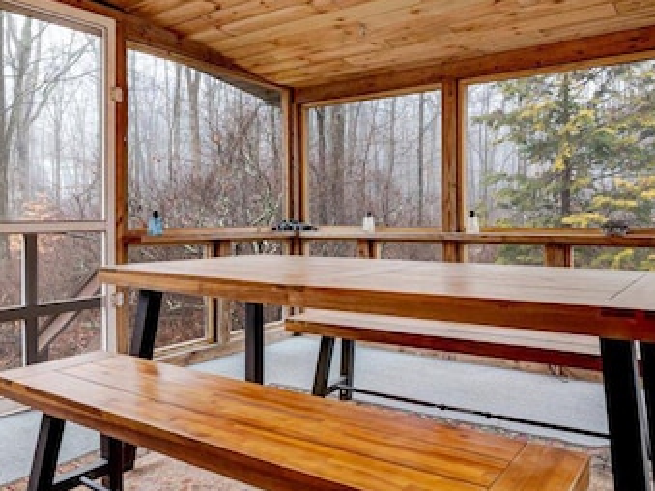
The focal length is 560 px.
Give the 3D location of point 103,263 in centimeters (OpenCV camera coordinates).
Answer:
(-141, 11, 356)

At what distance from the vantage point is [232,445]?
1399 millimetres

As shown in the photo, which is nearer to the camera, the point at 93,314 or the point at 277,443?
the point at 277,443

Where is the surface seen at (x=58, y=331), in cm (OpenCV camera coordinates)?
(-160, 51, 341)

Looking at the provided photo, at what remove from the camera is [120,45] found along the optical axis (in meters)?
3.59

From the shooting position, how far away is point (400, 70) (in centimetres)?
445

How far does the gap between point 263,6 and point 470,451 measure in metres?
2.97

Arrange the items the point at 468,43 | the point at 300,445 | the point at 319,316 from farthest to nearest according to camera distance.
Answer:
the point at 468,43 → the point at 319,316 → the point at 300,445

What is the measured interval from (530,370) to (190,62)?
3340mm

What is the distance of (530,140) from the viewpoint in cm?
402

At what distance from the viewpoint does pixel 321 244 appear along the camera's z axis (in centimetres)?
504

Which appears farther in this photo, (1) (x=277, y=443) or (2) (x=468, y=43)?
(2) (x=468, y=43)

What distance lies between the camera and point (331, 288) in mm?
1655

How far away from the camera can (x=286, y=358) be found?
433 centimetres

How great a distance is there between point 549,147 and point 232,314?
9.00 ft

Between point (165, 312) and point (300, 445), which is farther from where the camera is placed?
point (165, 312)

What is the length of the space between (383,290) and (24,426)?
237 cm

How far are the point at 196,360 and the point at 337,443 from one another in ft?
9.78

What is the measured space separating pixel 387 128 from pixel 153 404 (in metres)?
3.51

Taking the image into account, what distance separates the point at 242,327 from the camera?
15.3 ft

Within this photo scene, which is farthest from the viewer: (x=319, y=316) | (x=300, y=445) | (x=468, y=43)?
(x=468, y=43)

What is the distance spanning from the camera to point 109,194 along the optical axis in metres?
3.55

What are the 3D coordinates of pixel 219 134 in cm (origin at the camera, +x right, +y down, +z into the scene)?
(-86, -89, 445)
